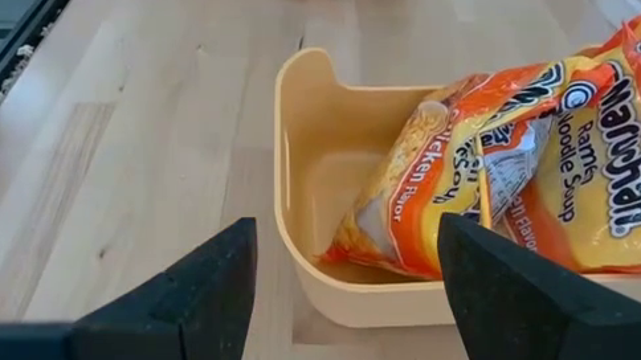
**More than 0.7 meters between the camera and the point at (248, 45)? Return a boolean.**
False

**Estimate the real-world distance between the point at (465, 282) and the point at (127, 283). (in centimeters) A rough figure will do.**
20 centimeters.

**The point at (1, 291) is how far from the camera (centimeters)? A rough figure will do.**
23 centimeters.

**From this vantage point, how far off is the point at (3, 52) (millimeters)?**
352 millimeters.

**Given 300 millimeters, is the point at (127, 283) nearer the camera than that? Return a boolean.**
True

